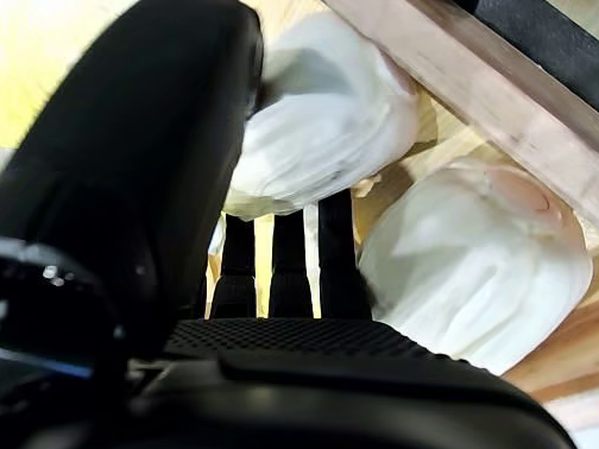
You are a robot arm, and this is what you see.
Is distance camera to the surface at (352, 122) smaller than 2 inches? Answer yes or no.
No

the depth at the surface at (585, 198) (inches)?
4.8 inches

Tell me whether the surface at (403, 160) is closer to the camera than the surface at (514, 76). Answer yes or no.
No

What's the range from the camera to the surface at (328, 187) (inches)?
5.2 inches

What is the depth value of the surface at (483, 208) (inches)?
5.0 inches

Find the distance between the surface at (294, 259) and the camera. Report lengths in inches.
6.0 inches

